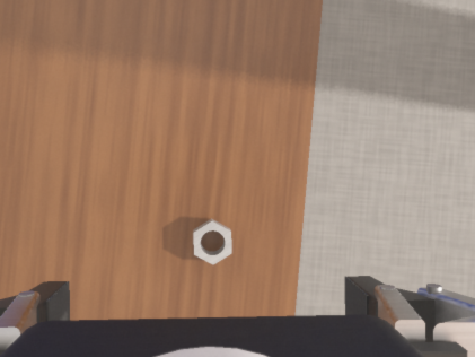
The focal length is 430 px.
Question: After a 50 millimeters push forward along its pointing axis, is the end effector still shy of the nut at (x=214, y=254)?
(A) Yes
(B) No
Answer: (A)

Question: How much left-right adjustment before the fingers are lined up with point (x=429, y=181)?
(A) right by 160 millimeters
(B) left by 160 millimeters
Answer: (A)

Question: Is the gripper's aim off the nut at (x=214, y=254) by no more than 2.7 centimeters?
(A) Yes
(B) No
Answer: (A)

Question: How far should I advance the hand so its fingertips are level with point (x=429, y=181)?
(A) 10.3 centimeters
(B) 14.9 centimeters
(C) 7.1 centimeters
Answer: (B)

